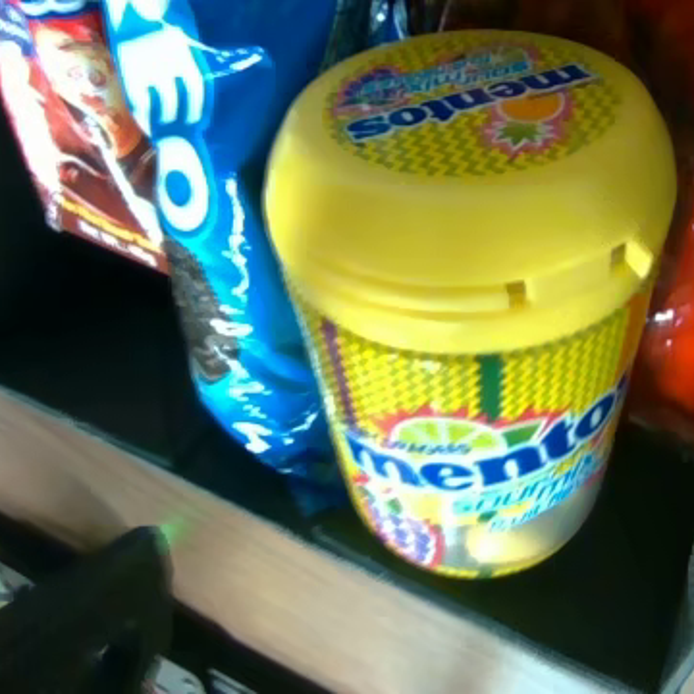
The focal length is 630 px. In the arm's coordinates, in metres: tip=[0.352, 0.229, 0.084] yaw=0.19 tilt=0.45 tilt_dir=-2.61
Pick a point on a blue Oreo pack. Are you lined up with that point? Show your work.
Blue Oreo pack: at (218, 58)
Where the gripper would land: (453, 518)
Gap right in the image ≈ -0.040 m
Gap up in the image ≈ 0.067 m
Image right, in the arm's axes = (cos(yaw), sin(yaw)) = (cos(0.19), sin(0.19)) = (0.982, 0.189)
Image up, in the arm's axes = (-sin(yaw), cos(yaw)) = (-0.189, 0.982)
Move = gap right × image right + gap up × image up = -0.040 × (0.982, 0.189) + 0.067 × (-0.189, 0.982) = (-0.052, 0.058) m
Target = tip + move = (0.352, 0.229) + (-0.052, 0.058) = (0.300, 0.287) m
Distance to move = √((-0.052)² + 0.058²) = 0.078 m
Lined up (within 0.02 m)? 0.078 ≥ 0.02, so no
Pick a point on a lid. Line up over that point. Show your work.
Lid: at (471, 170)
Where the gripper would land: (453, 518)
Gap right in the image ≈ 0.001 m
Gap up in the image ≈ 0.059 m
Image right, in the arm's axes = (cos(yaw), sin(yaw)) = (cos(0.19), sin(0.19)) = (0.982, 0.189)
Image up, in the arm's axes = (-sin(yaw), cos(yaw)) = (-0.189, 0.982)
Move = gap right × image right + gap up × image up = 0.001 × (0.982, 0.189) + 0.059 × (-0.189, 0.982) = (-0.010, 0.058) m
Target = tip + move = (0.352, 0.229) + (-0.010, 0.058) = (0.342, 0.287) m
Distance to move = √((-0.010)² + 0.058²) = 0.059 m
Lined up to begin with (within 0.02 m)? 0.059 ≥ 0.02, so no
